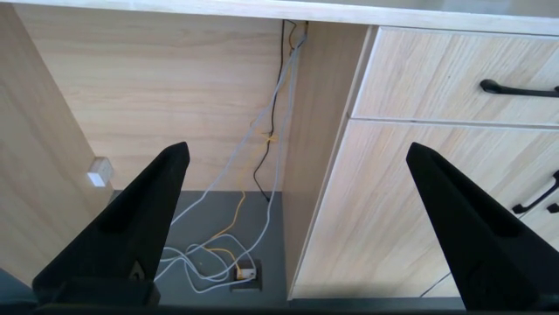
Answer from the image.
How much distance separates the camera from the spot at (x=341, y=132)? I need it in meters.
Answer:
The depth is 0.435 meters.
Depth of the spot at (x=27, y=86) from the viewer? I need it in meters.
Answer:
Its depth is about 0.787 meters.
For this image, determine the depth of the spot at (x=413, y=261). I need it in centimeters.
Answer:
That's 76.0 centimeters.
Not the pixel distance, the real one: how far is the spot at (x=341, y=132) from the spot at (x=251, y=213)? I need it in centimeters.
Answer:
Looks like 85.0 centimeters.
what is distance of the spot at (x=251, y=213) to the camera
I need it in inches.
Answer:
48.0 inches.
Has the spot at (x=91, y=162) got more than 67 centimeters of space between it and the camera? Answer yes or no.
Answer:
yes
